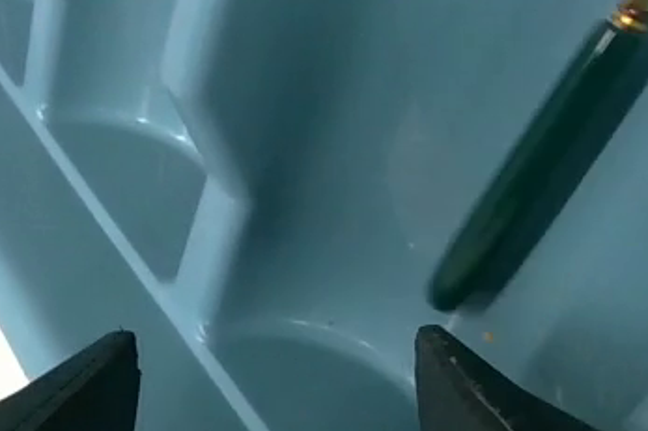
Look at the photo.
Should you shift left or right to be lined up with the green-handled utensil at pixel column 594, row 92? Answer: right
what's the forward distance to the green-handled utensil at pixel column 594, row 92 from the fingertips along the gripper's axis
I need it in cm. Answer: 4.2 centimeters
